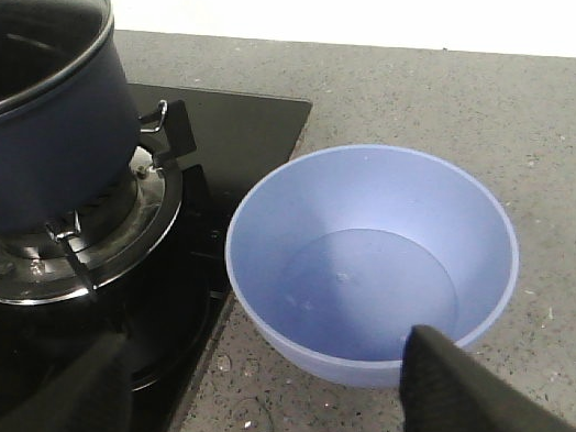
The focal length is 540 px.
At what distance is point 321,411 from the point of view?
297mm

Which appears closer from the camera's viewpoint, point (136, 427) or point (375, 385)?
point (375, 385)

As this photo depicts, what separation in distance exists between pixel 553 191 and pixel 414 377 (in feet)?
1.085

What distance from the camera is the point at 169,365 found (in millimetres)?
320

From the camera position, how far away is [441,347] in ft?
0.334

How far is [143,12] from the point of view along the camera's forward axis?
0.591 metres

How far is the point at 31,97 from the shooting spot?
270 millimetres

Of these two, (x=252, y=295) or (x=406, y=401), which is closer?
(x=406, y=401)

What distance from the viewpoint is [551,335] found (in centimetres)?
31.6

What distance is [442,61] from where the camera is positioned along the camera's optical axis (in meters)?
0.512

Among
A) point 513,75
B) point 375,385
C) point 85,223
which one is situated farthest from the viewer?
point 513,75

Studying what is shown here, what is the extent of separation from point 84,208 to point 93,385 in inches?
11.42

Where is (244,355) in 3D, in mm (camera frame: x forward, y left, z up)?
(325, 26, -85)

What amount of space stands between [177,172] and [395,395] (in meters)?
0.234

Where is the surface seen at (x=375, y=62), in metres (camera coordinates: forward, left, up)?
(0.524, -0.084, 0.148)

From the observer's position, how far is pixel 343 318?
1.069 ft

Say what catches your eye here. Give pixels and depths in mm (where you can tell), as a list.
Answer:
- light blue bowl (373, 262): 348 mm
- grey counter (531, 113): 449 mm
- glass lid (14, 41)

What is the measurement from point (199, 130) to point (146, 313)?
190mm
